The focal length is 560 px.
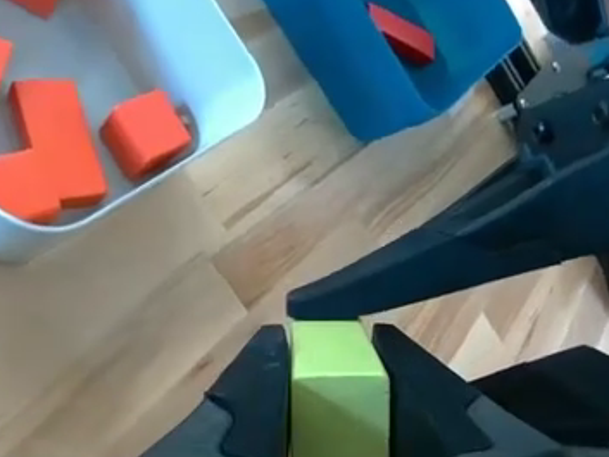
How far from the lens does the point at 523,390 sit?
137 millimetres

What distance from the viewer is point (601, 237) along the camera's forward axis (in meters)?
0.122

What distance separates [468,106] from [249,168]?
0.265 m

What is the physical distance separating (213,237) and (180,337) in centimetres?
6.1

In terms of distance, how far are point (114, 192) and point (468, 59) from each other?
0.343 metres

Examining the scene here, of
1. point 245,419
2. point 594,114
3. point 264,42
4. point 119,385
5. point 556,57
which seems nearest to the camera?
point 245,419

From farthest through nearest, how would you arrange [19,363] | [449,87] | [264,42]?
[449,87] → [264,42] → [19,363]

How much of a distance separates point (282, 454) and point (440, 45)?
497 mm

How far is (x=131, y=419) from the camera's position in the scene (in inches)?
10.07

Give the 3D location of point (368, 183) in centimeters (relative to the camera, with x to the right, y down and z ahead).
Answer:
(4.5, -3.2, 40.7)

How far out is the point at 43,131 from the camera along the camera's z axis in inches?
9.95

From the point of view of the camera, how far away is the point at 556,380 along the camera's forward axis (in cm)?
13.6

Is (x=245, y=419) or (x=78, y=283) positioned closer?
(x=245, y=419)

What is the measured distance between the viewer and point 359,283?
0.420 feet

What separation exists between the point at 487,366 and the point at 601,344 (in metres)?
0.186

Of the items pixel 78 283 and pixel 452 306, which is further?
pixel 452 306

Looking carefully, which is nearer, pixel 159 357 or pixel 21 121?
pixel 21 121

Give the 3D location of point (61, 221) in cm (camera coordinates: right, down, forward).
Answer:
(-11.5, -0.3, 25.9)

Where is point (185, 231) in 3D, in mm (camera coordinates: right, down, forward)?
(-66, 2, 305)

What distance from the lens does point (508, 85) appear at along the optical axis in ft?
1.811

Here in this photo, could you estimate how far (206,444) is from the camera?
0.201 ft

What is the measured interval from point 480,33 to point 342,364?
469 millimetres

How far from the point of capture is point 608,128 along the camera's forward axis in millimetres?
129
